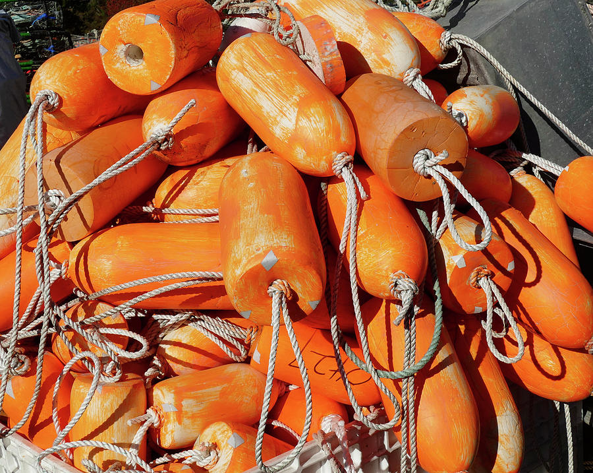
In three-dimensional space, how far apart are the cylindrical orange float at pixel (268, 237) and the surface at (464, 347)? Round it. 0.5 meters
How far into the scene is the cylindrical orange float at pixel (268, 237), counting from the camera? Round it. It's 1.2 meters away.
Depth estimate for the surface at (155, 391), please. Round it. Depth: 1.5 meters.
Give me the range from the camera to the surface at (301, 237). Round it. 1.2 meters.
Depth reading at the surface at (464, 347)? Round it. The surface at (464, 347) sits about 1.5 meters away.
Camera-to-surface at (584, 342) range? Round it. 1.4 meters, roughly.
